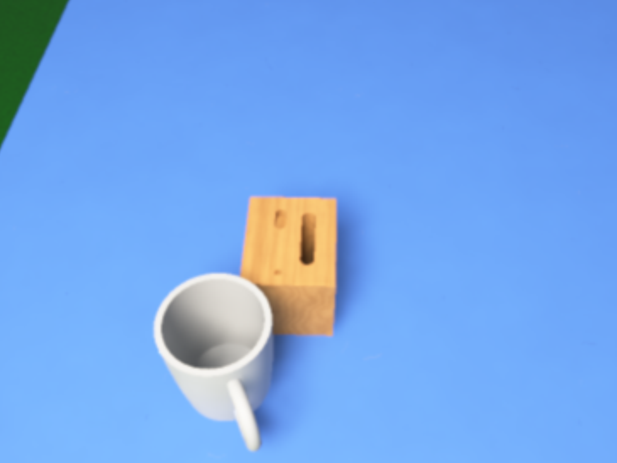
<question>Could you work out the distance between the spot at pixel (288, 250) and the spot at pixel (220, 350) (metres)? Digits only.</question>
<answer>0.101</answer>
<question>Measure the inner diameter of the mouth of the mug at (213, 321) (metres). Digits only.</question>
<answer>0.069</answer>
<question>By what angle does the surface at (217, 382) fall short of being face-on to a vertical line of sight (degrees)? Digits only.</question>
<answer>90</answer>
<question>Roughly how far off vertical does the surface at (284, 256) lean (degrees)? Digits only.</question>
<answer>90</answer>
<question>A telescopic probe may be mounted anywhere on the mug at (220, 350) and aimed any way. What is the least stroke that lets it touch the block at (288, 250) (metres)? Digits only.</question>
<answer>0.005</answer>
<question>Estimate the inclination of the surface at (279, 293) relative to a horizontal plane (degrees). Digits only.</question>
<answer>89</answer>
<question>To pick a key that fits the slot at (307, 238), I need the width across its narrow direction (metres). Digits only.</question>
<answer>0.011</answer>
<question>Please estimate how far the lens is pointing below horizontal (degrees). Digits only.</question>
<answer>52</answer>
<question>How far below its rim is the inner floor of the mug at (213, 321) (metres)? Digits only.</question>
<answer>0.087</answer>
